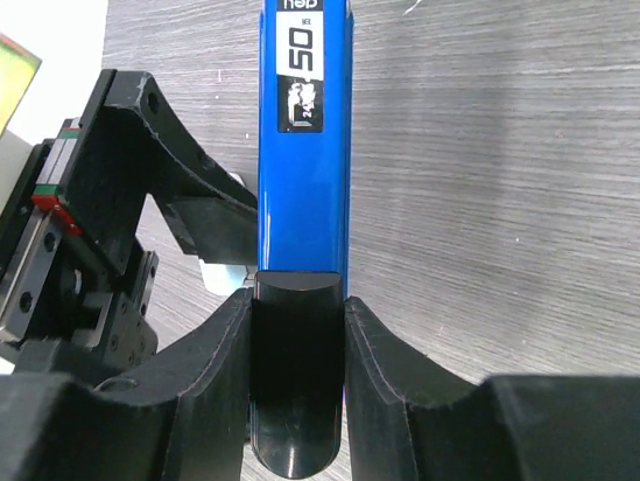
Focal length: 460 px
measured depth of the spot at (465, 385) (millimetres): 77
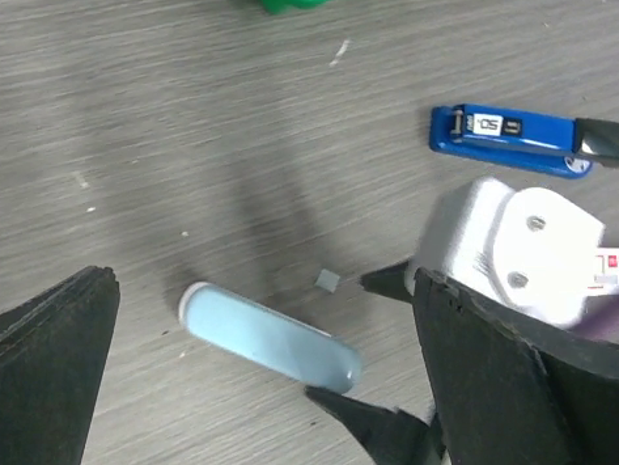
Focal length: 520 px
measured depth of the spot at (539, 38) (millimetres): 412
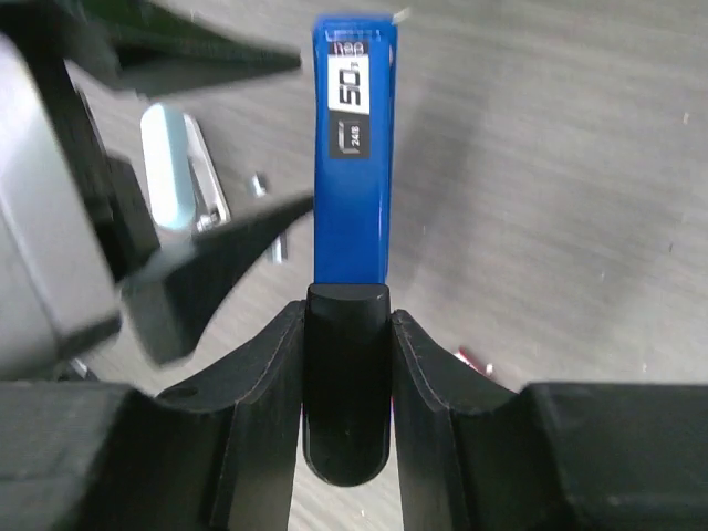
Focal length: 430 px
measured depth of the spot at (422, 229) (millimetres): 283
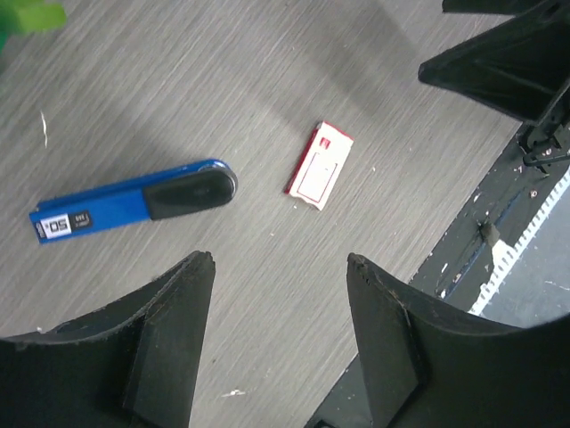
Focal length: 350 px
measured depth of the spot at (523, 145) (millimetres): 430
